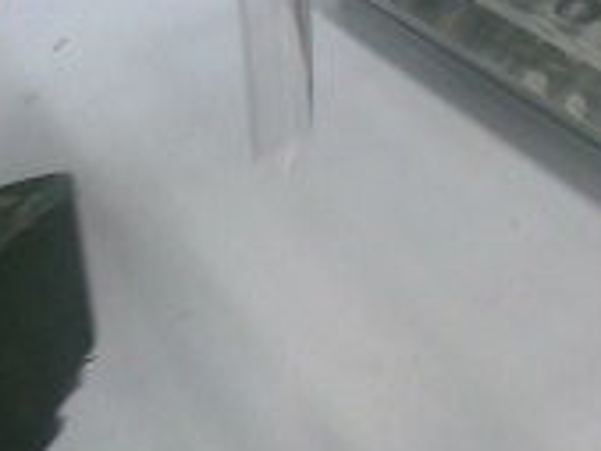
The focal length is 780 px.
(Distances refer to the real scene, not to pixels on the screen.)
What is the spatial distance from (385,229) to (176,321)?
7.6 centimetres

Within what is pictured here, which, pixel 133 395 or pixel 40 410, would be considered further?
pixel 133 395

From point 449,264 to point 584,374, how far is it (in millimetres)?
56

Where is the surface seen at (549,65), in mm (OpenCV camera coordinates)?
(93, -60, 279)

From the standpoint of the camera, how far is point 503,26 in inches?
11.51

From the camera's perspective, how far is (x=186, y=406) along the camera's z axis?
0.23m

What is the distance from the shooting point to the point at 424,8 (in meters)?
0.33

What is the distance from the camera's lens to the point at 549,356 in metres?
0.22

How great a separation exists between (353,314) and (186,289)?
0.185 feet

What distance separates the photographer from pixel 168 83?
1.112ft

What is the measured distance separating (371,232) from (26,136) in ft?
0.50

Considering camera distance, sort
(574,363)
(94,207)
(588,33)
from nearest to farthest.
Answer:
(574,363) < (588,33) < (94,207)

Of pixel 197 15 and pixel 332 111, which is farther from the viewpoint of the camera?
pixel 197 15

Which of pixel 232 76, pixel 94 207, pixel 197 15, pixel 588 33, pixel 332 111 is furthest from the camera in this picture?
pixel 197 15

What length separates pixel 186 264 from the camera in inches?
10.47

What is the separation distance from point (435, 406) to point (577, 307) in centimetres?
5.6

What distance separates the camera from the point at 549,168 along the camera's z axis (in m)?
0.28

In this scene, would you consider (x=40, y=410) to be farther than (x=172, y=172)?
No

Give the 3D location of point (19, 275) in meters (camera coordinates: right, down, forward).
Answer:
(-0.027, 0.005, 0.078)

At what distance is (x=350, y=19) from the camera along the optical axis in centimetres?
35.8

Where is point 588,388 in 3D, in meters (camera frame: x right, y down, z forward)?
(0.082, 0.046, 0.213)

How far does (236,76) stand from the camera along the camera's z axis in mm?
337

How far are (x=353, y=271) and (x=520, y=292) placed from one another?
5.4 cm
